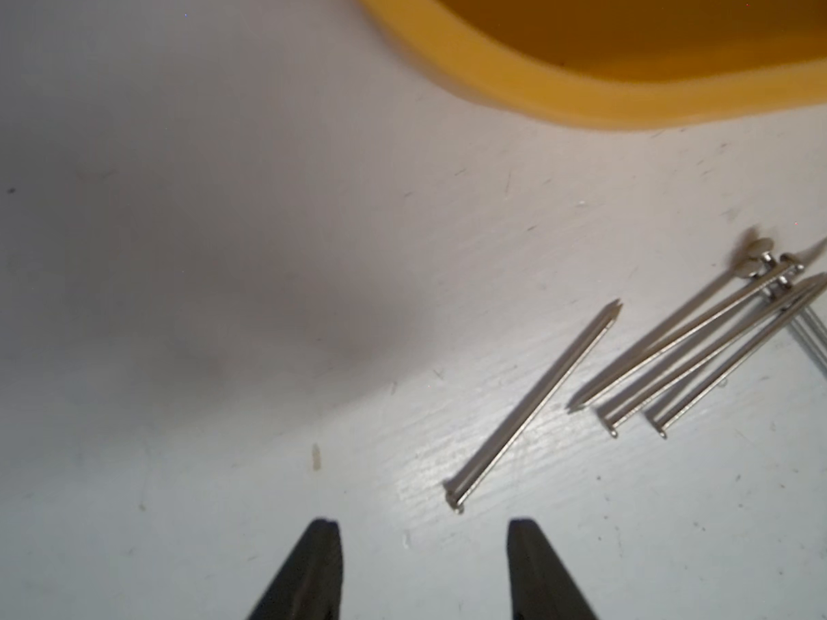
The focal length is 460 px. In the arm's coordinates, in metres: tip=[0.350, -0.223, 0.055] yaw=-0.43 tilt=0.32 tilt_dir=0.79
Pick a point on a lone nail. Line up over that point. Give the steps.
Lone nail: at (536, 399)
Where the gripper would land: (414, 437)
Error right in the picture ≈ 0.037 m
Error up in the picture ≈ 0.009 m
Picture right, in the arm's axes = (cos(yaw), sin(yaw)) = (cos(-0.43), sin(-0.43)) = (0.909, -0.417)
Picture up, in the arm's axes = (-sin(yaw), cos(yaw)) = (0.417, 0.909)
Move = error right · picture right + error up · picture up = 0.037 · (0.909, -0.417) + 0.009 · (0.417, 0.909) = (0.037, -0.007) m
Goal = tip + move = (0.350, -0.223) + (0.037, -0.007) = (0.387, -0.230) m
Length of the move = √(0.037² + (-0.007)²) = 0.038 m
Lined up before moving (within 0.02 m)? 0.038 ≥ 0.02, so no
